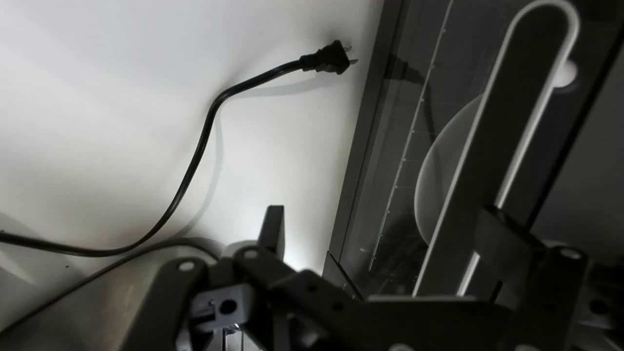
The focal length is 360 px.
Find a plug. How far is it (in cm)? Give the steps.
Pixel: (328, 60)
Edge pixels: (321, 48), (333, 72)
Size in pixels = √((333 − 321)² + (72 − 48)²) = 27 px
Real size ≈ 2.1 cm
Depth = focal length × real size ÷ size in pixels = 360 × 2.1 ÷ 27 = 28.0 cm
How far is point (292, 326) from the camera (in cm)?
9.9
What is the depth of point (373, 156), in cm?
32.8
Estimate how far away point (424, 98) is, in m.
0.274
